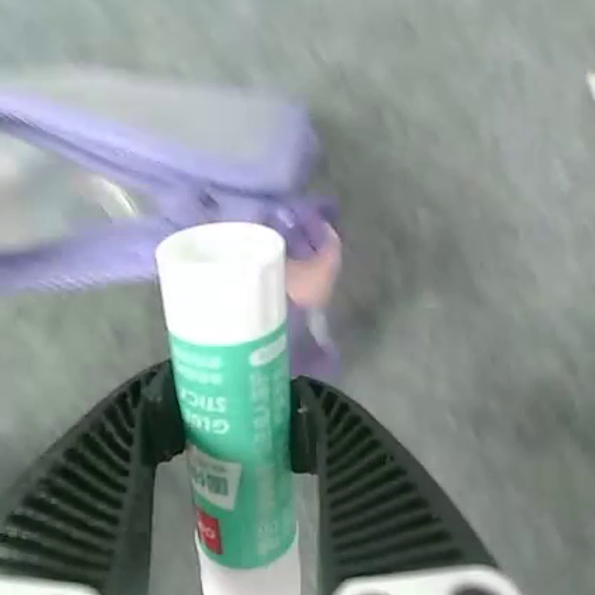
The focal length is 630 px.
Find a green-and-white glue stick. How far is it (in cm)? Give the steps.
Location: (225, 385)
Edges: (185, 425), (290, 420)
Apparent size = sqrt((290 - 185)^2 + (425 - 420)^2) = 105 px
Physical size ≈ 2.0 cm
Distance = focal length * physical size / apparent size = 630 * 2.0 / 105 = 12.0 cm
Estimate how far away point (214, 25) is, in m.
0.36
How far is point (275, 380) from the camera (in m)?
0.12
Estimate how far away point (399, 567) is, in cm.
8.2
